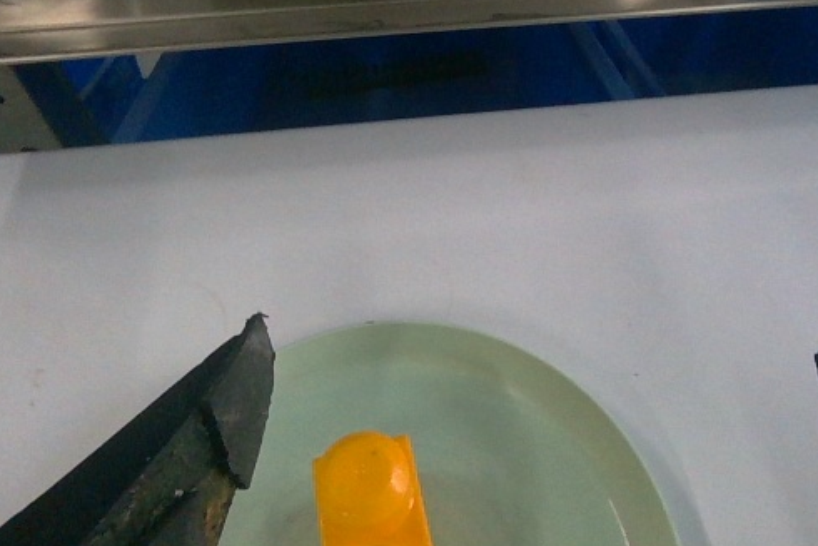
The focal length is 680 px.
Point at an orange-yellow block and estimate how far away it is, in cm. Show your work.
Position in the image: (373, 516)
Edge pixels: (319, 523), (424, 509)
Size in pixels = sqrt((424 - 319)^2 + (523 - 509)^2) = 106 px
True size ≈ 2.9 cm
Distance = focal length * true size / size in pixels = 680 * 2.9 / 106 = 18.6 cm
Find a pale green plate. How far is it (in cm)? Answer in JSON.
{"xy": [570, 446], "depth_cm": 24.0}
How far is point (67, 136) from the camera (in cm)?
39.7
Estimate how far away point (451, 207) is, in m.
0.333
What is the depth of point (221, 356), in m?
0.091
